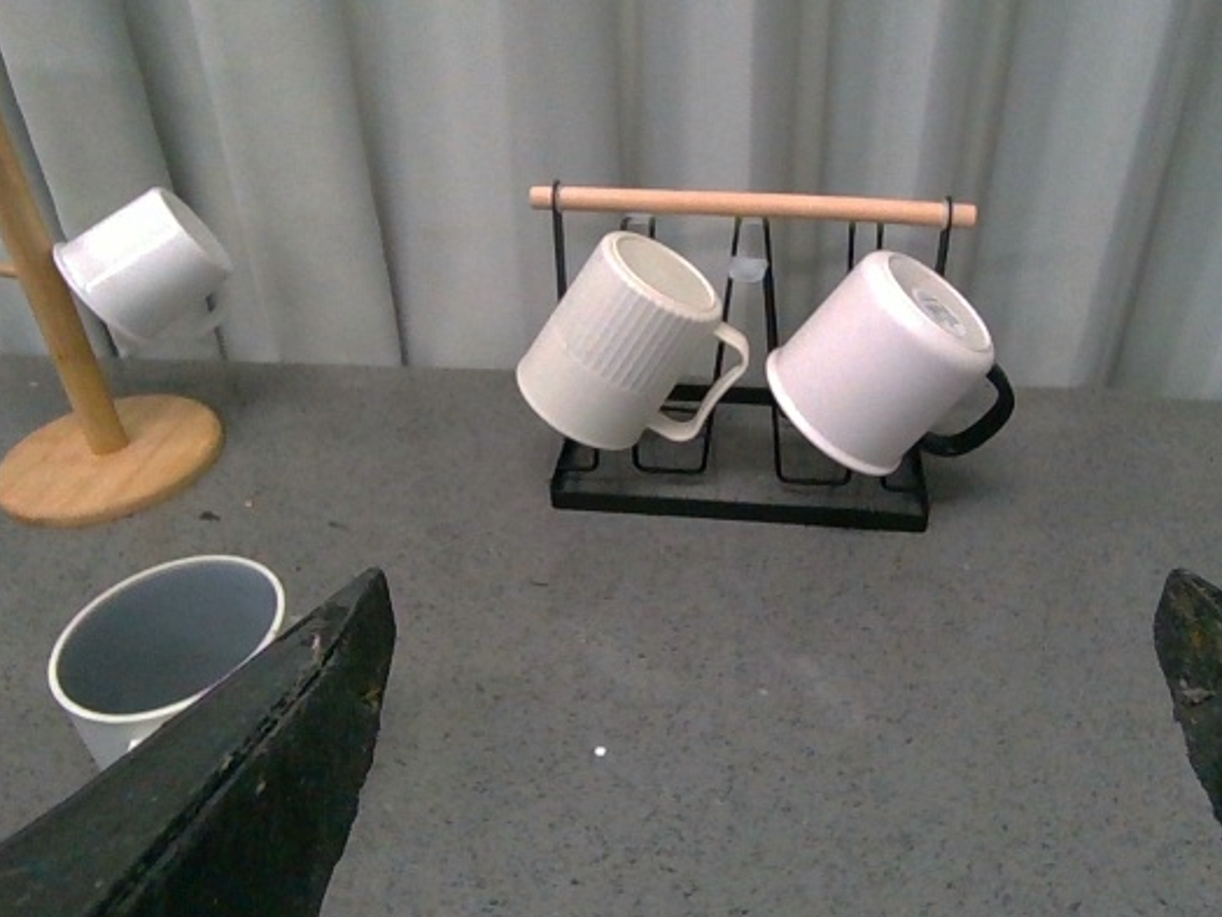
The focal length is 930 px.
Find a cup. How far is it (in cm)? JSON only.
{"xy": [602, 367], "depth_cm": 48.7}
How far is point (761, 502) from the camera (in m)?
0.56
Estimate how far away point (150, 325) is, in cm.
53.9
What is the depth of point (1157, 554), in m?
0.53
